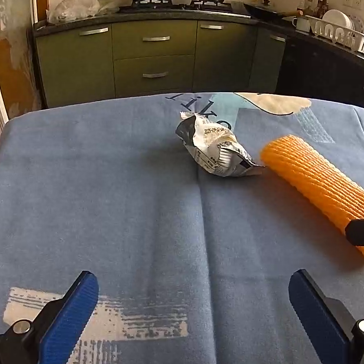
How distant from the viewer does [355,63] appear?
2.519 ft

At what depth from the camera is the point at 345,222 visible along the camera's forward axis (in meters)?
0.162

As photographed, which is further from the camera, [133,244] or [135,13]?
[135,13]

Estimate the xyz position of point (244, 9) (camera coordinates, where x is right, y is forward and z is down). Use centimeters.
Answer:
(41.5, 140.6, -120.8)

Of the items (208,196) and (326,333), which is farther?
(208,196)

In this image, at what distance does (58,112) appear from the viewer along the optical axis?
0.893ft

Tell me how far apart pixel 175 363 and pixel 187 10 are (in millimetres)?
1515

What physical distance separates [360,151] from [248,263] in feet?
0.835

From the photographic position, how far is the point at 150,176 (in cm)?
21.0

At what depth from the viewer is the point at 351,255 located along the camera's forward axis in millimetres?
158

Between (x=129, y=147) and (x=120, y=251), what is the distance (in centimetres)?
11.2

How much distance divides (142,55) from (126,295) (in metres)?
1.359

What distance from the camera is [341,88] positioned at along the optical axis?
886mm

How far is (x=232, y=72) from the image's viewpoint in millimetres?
1475

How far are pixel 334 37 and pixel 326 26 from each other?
89 mm

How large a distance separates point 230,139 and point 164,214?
9.1cm

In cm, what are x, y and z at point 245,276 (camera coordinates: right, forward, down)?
(4.0, 14.7, 5.9)

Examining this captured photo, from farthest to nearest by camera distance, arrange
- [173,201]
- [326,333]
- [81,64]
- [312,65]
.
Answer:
[81,64] > [312,65] > [173,201] > [326,333]

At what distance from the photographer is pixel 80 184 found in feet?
0.653

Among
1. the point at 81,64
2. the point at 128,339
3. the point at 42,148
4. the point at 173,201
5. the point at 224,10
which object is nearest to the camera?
the point at 128,339

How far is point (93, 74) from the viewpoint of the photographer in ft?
3.999

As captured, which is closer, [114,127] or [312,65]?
[114,127]

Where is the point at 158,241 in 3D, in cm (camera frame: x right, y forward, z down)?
(-1.6, 16.4, 4.0)
